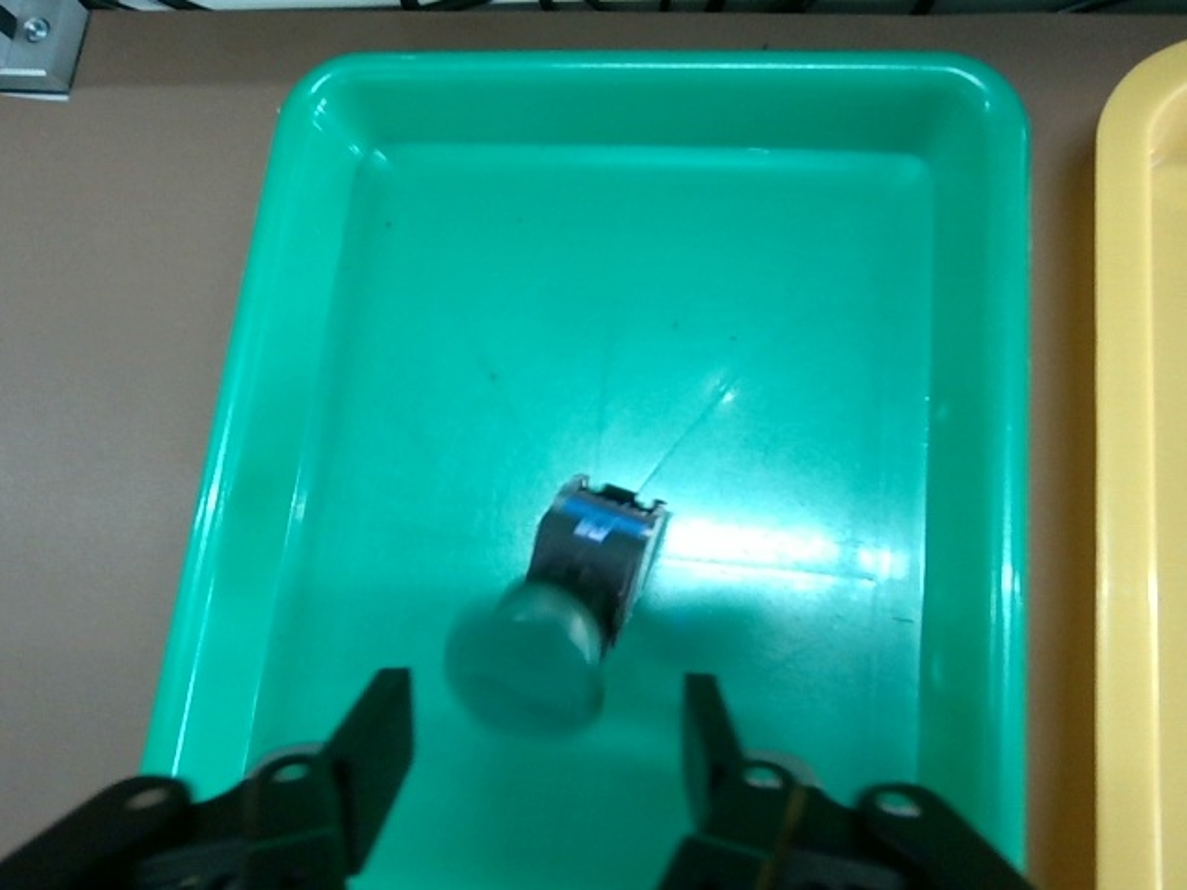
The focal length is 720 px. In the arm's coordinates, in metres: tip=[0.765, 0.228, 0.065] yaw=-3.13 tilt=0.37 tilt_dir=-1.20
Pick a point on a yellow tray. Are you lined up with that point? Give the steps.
Yellow tray: at (1143, 125)
Going straight down, the gripper lands at: (559, 703)
Error right in the image ≈ 0.172 m
Error up in the image ≈ 0.159 m
Image right, in the arm's axes = (cos(yaw), sin(yaw)) = (cos(-3.13), sin(-3.13)) = (-1.000, -0.012)
Image up, in the arm's axes = (-sin(yaw), cos(yaw)) = (0.012, -1.000)
Move = error right * image right + error up * image up = 0.172 * (-1.000, -0.012) + 0.159 * (0.012, -1.000) = (-0.170, -0.161) m
New position = tip + move = (0.765, 0.228) + (-0.170, -0.161) = (0.595, 0.067) m
Distance to move = sqrt((-0.170)^2 + (-0.161)^2) = 0.234 m
Lined up (within 0.02 m)? 0.234 >= 0.02, so no
